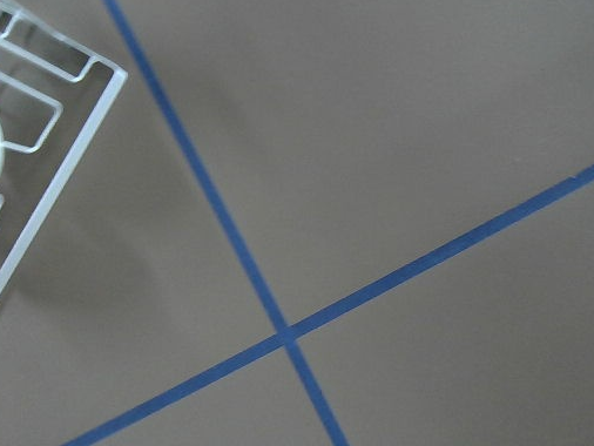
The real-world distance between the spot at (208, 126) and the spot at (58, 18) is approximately 16 cm.
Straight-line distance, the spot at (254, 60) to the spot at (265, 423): 27 cm.
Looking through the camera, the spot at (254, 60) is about 42 cm away.
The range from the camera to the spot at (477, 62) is 39 cm.
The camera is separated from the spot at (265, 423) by 39 cm.
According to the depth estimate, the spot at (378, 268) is 39 cm from the camera.
